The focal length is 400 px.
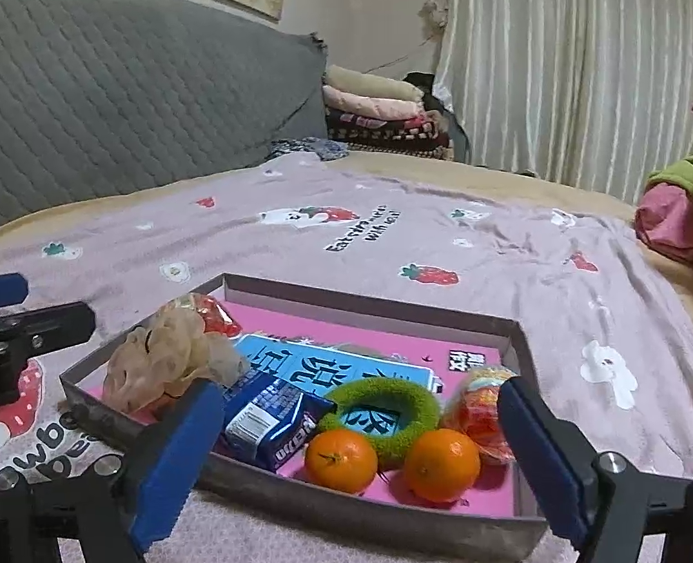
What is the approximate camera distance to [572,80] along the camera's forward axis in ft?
6.94

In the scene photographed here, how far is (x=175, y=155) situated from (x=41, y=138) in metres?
0.43

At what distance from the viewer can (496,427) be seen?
0.20m

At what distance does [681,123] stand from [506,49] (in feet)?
4.68

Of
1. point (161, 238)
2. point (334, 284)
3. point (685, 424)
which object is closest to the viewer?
point (685, 424)

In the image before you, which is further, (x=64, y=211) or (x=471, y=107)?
(x=471, y=107)

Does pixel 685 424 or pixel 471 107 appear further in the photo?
pixel 471 107

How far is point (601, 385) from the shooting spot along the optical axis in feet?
0.94

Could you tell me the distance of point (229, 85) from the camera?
1.18 meters

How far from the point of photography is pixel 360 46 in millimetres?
2581

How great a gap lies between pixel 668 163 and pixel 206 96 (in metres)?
2.93

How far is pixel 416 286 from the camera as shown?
1.580 feet

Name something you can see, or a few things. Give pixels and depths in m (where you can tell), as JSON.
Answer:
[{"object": "green ring", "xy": [412, 400]}, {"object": "shallow box", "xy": [516, 339], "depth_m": 0.328}, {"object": "blue packet", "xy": [271, 420], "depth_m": 0.208}]

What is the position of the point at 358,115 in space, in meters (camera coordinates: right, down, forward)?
(0.054, -0.849, 1.900)

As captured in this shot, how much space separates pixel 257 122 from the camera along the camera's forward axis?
1360mm

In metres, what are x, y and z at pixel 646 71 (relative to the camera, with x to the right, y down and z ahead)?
(2.093, -1.474, 1.879)

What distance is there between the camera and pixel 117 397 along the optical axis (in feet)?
0.68

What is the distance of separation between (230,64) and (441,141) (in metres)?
1.30
